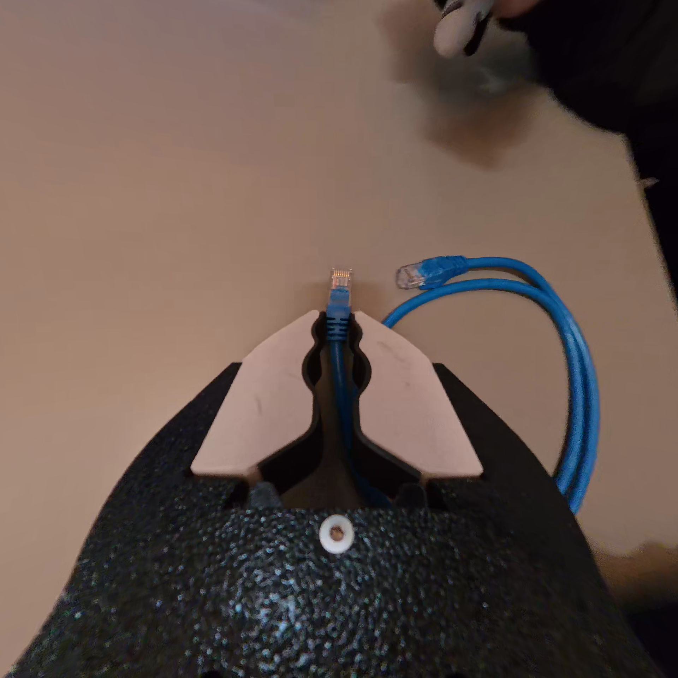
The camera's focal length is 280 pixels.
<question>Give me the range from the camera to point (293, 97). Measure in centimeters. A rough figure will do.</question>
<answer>17</answer>
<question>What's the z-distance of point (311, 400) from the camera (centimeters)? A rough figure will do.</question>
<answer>8</answer>
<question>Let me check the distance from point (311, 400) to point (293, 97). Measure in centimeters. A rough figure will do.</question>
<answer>18</answer>
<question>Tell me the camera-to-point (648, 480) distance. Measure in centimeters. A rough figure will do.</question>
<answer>18</answer>
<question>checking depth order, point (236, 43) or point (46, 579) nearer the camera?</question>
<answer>point (46, 579)</answer>
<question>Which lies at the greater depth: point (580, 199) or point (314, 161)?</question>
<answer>point (580, 199)</answer>
